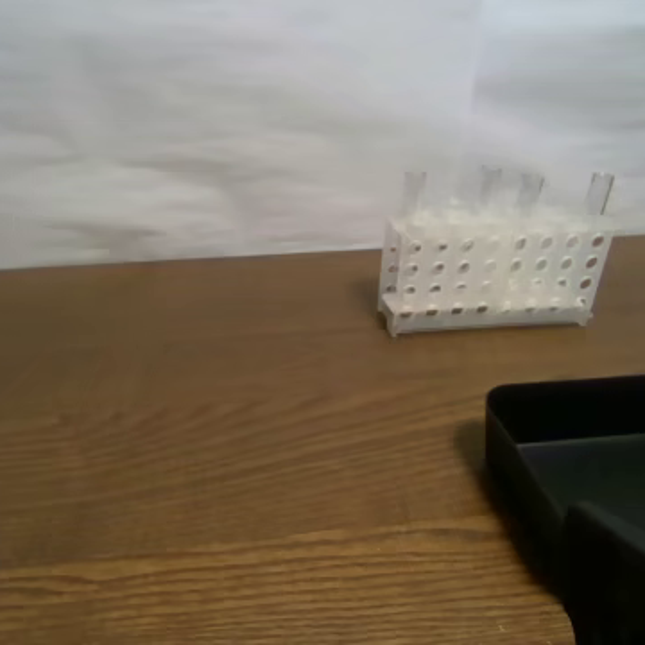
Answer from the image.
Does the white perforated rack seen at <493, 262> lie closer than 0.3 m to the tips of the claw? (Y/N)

N.

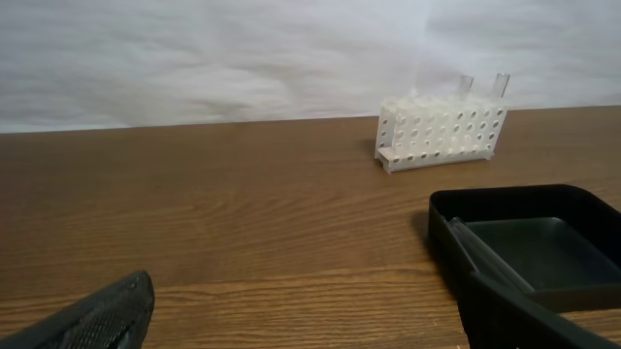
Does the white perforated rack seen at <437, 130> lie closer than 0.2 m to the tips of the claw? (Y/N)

N.

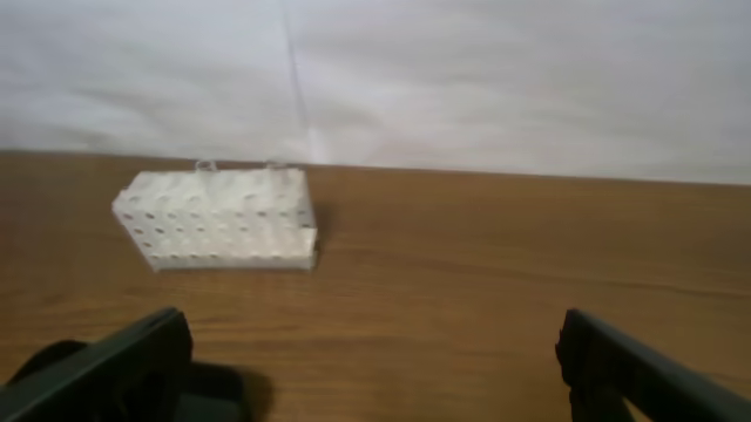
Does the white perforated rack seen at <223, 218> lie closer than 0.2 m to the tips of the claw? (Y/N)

N.

